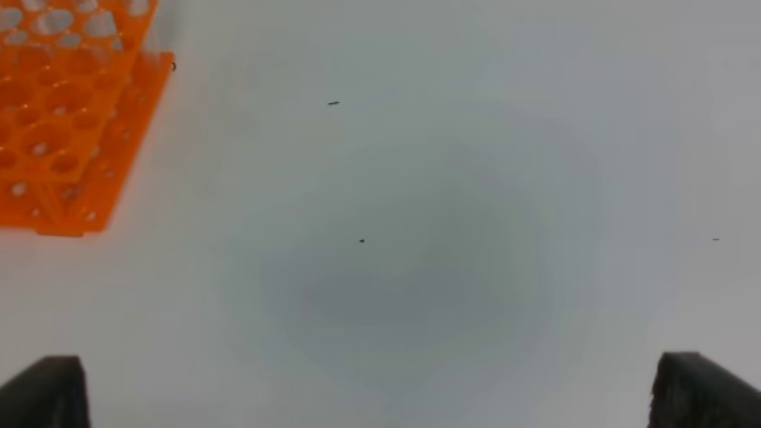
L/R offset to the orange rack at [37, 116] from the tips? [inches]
6.8 inches left
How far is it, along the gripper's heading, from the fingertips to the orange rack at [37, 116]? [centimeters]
36.3 centimeters
